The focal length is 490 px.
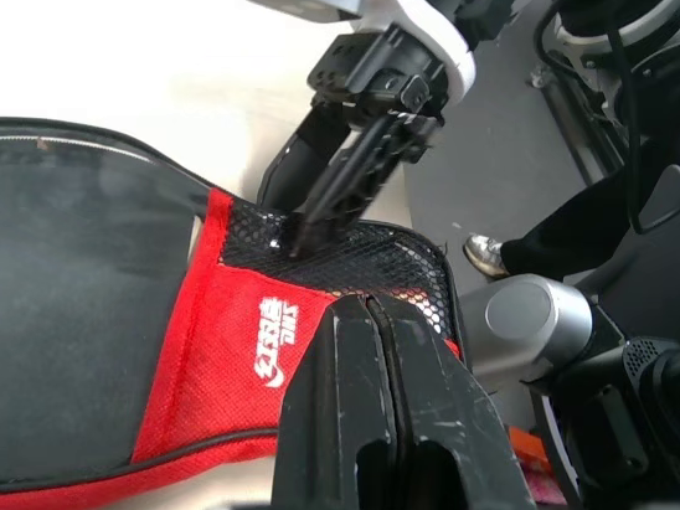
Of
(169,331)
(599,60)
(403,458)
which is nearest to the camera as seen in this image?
(403,458)

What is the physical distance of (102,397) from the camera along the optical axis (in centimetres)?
17.8

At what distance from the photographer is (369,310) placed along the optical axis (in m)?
0.09

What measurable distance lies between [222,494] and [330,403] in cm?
14.0

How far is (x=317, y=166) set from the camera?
247mm

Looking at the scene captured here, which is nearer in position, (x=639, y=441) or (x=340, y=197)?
(x=340, y=197)

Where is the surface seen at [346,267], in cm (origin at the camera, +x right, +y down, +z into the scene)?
(0.3, 0.6, 23.0)

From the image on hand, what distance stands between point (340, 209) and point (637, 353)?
0.26 m

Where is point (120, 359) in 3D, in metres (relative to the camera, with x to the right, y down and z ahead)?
(-0.086, 0.041, 0.188)

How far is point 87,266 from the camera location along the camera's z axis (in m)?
0.21

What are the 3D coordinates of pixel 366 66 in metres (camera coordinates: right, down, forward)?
(0.011, -0.079, 0.206)

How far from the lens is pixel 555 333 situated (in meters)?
0.37

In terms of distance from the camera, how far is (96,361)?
0.19 metres

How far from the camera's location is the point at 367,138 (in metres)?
0.21

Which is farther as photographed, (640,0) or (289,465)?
(640,0)

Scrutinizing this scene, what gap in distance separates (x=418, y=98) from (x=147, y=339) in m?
0.15

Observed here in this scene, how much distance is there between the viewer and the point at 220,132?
293mm

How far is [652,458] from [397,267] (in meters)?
0.20

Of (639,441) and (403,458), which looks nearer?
(403,458)

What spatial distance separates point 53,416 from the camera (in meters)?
0.17

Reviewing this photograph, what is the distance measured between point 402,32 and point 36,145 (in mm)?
161

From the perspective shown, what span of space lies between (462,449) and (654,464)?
300mm

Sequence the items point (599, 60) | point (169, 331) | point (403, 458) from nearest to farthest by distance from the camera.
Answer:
point (403, 458)
point (169, 331)
point (599, 60)
